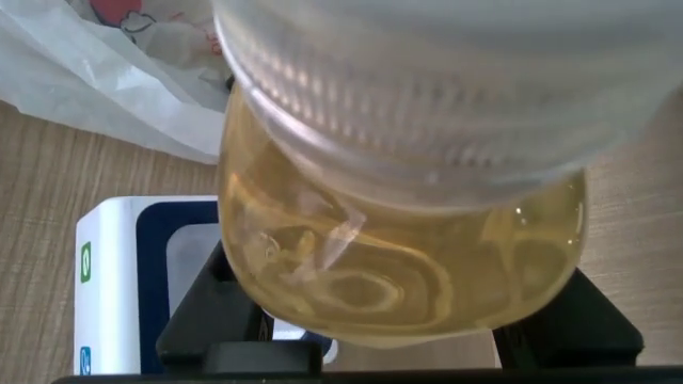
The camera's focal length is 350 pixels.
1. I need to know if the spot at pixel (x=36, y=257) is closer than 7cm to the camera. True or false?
false
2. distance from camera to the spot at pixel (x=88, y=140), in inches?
7.7in
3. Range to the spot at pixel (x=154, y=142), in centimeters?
20.3cm
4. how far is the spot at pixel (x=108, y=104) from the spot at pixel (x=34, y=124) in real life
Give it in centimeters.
4.1cm
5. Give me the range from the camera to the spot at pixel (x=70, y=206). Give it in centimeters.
18.2cm
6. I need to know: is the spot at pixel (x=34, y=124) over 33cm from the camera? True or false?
false
